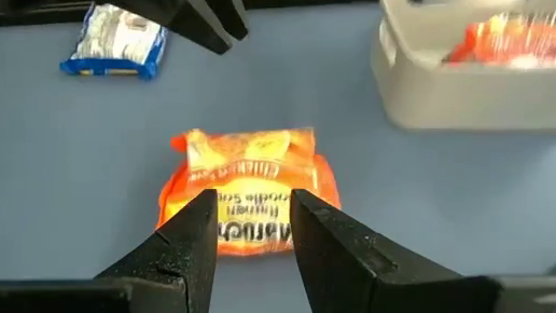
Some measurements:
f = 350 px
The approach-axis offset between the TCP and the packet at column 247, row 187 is 13.3cm.
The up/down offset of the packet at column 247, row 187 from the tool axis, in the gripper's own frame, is 5.9cm down.
